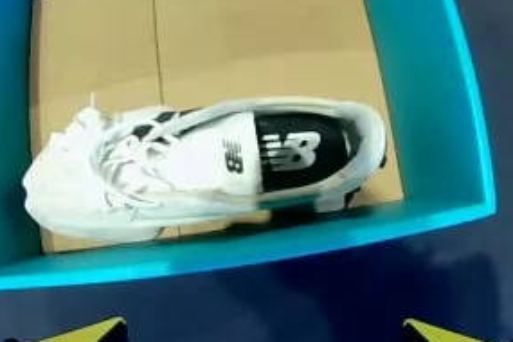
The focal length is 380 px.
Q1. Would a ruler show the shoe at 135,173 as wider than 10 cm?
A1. No.

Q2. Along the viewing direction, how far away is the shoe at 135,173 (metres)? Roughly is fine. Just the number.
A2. 0.25

